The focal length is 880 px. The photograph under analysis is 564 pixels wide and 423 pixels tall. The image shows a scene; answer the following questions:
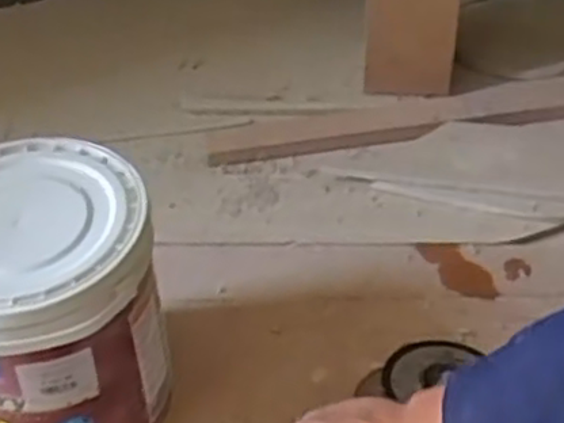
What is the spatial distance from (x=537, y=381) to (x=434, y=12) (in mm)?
646

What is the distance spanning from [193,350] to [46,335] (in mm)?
241

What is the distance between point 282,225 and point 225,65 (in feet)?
1.010

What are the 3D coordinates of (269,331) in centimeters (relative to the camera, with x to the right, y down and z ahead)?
(-1.2, 10.5, 76.7)

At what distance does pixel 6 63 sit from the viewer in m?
1.216

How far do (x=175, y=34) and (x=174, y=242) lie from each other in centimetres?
44.7

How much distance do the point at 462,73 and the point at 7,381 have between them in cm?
69.2

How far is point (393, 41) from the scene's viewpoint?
1020mm

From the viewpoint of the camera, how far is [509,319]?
775mm

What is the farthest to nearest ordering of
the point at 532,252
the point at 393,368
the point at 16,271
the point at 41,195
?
the point at 532,252 > the point at 393,368 > the point at 41,195 > the point at 16,271

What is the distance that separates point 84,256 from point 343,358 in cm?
27.4

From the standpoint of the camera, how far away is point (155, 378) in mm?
658

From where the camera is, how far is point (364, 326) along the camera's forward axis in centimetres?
77.3

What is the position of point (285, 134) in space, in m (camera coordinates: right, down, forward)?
(0.004, -0.086, 0.986)

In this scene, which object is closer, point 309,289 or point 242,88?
point 309,289

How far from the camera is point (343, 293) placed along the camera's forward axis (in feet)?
2.630

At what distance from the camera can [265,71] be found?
1.085 metres

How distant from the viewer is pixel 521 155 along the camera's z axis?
934 mm

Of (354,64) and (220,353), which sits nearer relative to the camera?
(220,353)

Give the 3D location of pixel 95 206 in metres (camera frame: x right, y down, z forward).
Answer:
(-0.128, -0.003, 0.592)

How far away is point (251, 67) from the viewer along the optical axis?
109.4 centimetres

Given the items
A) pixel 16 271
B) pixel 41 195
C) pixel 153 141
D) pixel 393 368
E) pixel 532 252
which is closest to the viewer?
pixel 16 271
